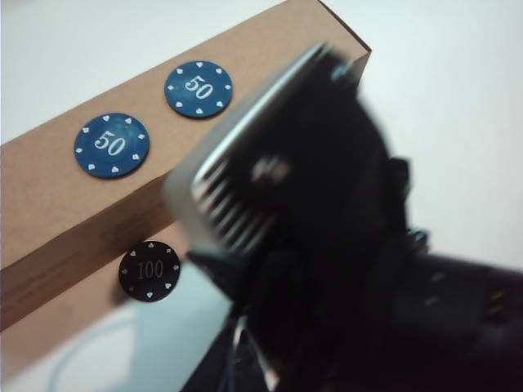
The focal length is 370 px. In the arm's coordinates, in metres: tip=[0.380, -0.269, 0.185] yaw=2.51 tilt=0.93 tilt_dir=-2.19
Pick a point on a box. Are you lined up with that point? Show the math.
Box: pixel (69, 220)
Going straight down, the gripper lands at: (253, 356)
Offset right in the picture ≈ -0.092 m
Offset up in the picture ≈ 0.059 m
Picture right, in the arm's axes = (cos(yaw), sin(yaw)) = (cos(2.51), sin(2.51)) = (-0.807, 0.590)
Picture up, in the arm's axes = (-sin(yaw), cos(yaw)) = (-0.590, -0.807)
Move = offset right · picture right + offset up · picture up = -0.092 · (-0.807, 0.590) + 0.059 · (-0.590, -0.807) = (0.039, -0.102) m
New position = tip + move = (0.380, -0.269) + (0.039, -0.102) = (0.419, -0.371) m
Length of the move = √(0.039² + (-0.102)²) = 0.109 m
Lined up (within 0.02 m)? 0.109 ≥ 0.02, so no
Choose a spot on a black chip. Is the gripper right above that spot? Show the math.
Black chip: pixel (149, 267)
Going straight down, the gripper lands at: (253, 356)
Offset right in the picture ≈ -0.070 m
Offset up in the picture ≈ 0.052 m
Picture right, in the arm's axes = (cos(yaw), sin(yaw)) = (cos(2.51), sin(2.51)) = (-0.807, 0.590)
Picture up, in the arm's axes = (-sin(yaw), cos(yaw)) = (-0.590, -0.807)
Move = offset right · picture right + offset up · picture up = -0.070 · (-0.807, 0.590) + 0.052 · (-0.590, -0.807) = (0.026, -0.083) m
New position = tip + move = (0.380, -0.269) + (0.026, -0.083) = (0.406, -0.352) m
Length of the move = √(0.026² + (-0.083)²) = 0.087 m
Lined up (within 0.02 m)? 0.087 ≥ 0.02, so no
